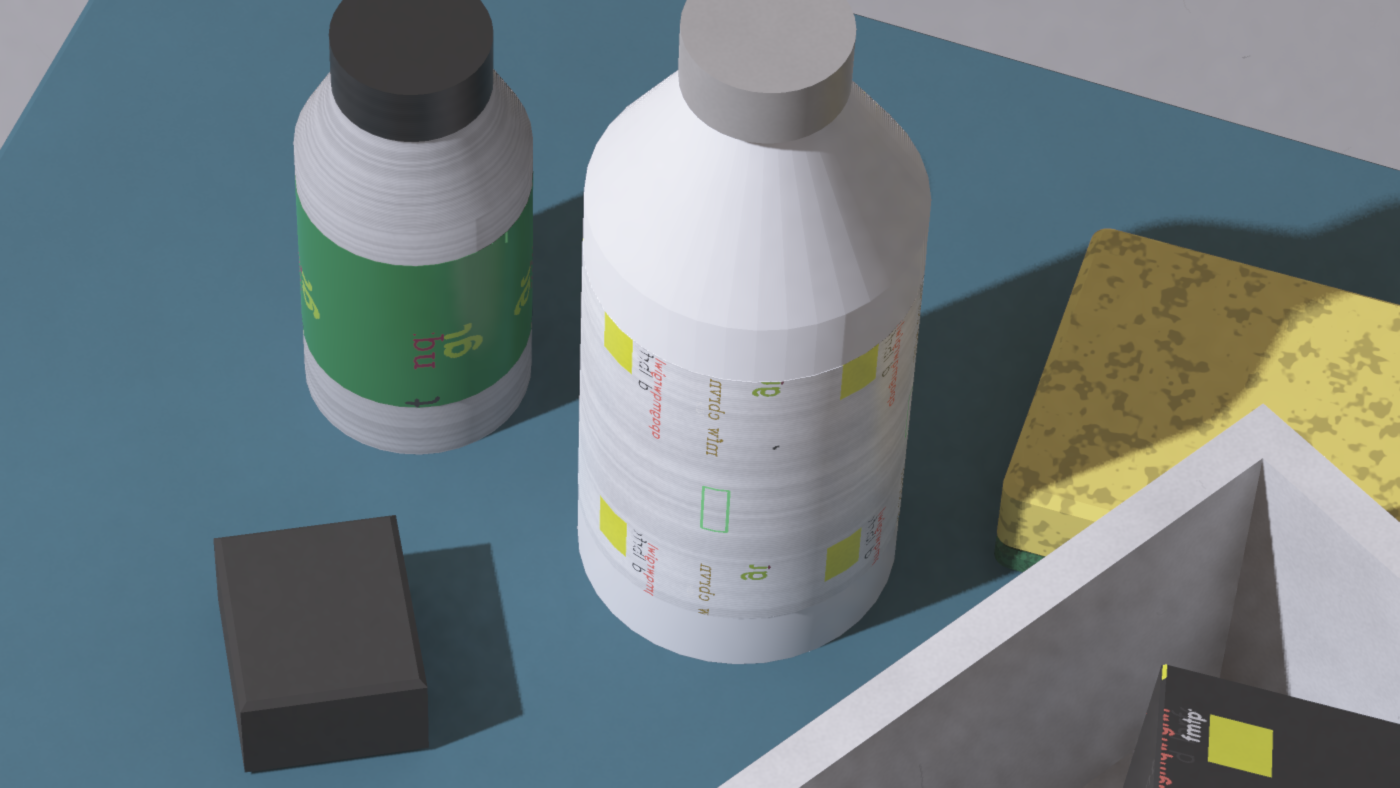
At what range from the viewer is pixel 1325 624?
35.84 inches

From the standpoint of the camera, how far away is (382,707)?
3.049 feet

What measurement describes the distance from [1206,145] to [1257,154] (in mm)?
11

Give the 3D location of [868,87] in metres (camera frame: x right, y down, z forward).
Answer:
(0.035, -0.063, 1.048)

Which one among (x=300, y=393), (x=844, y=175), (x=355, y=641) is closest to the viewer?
(x=844, y=175)

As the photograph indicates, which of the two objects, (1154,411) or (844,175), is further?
(1154,411)

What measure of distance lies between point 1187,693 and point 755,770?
7.5 centimetres

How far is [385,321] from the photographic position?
37.56 inches

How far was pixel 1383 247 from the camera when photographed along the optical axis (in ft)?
3.37

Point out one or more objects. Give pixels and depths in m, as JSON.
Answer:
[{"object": "bottle", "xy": [749, 338], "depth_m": 0.880}]

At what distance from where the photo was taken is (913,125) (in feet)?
3.42

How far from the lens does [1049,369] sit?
3.192 ft

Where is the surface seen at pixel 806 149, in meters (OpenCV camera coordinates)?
(0.018, -0.042, 0.868)

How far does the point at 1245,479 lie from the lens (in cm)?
89.8

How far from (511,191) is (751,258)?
0.08m

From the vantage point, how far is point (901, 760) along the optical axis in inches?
34.40

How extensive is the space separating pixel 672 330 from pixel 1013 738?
96mm

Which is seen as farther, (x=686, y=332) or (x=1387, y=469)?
(x=1387, y=469)
